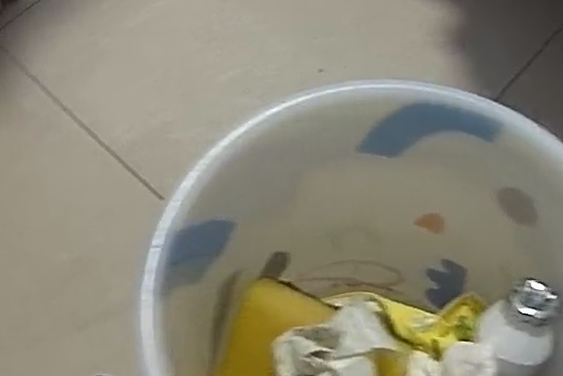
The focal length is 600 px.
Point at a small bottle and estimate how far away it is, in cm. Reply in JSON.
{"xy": [521, 334], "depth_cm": 25.6}
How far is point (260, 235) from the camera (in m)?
0.28
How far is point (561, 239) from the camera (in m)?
0.25
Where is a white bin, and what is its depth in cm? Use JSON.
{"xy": [402, 188], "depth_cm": 29.5}
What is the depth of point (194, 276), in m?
0.23
